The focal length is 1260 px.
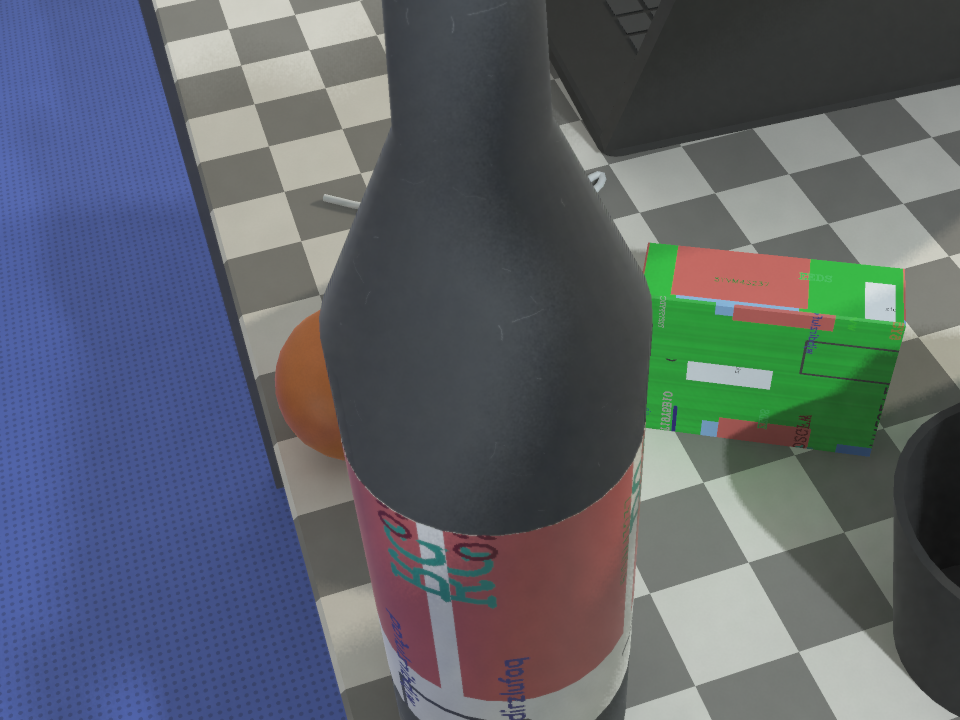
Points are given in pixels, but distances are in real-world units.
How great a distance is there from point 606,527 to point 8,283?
147.2 centimetres

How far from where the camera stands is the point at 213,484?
4.538 ft

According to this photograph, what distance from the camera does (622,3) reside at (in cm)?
68.7

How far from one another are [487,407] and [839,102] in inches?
16.94

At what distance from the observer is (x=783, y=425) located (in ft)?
1.577

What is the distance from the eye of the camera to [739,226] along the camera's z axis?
0.578m

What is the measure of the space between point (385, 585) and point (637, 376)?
0.318 feet

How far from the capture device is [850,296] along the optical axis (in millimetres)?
441

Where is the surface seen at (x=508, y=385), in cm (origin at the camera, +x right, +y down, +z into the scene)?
(0.6, 0.5, 25.7)

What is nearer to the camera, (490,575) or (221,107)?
(490,575)

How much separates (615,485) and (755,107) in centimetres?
35.6

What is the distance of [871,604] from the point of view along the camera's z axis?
0.441 m

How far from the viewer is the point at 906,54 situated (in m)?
0.584

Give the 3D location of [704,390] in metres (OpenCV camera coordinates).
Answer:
(0.085, 0.012, 0.476)

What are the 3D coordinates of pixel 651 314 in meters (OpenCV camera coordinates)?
(0.038, -0.010, 0.282)

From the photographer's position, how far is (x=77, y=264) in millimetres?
1642

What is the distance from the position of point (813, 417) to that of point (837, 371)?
27mm

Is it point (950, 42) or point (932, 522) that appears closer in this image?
point (932, 522)

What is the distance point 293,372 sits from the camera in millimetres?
464

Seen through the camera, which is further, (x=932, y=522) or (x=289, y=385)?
(x=289, y=385)

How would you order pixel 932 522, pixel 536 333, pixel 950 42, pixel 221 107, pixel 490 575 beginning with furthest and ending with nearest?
pixel 221 107
pixel 950 42
pixel 932 522
pixel 490 575
pixel 536 333

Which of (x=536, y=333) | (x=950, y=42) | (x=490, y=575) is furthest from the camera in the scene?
(x=950, y=42)

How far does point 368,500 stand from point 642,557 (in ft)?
0.598
